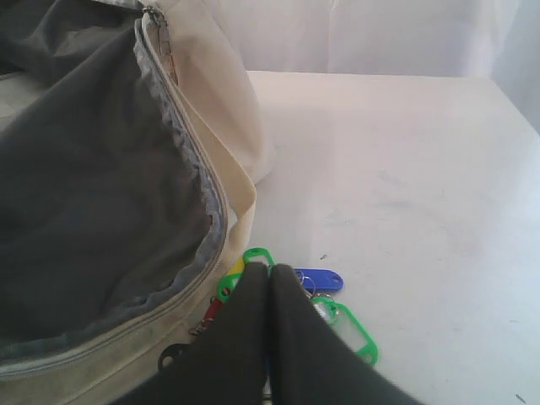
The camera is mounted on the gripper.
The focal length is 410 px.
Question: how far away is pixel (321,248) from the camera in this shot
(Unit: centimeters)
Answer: 35.5 centimeters.

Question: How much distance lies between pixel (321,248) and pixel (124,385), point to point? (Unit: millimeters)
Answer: 179 millimeters.

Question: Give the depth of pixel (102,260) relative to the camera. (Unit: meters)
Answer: 0.255 meters.

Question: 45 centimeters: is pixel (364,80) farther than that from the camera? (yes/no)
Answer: Yes.

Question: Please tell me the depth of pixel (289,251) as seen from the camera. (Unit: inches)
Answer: 13.9 inches.

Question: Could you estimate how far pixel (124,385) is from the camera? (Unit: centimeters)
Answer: 25.5 centimeters.

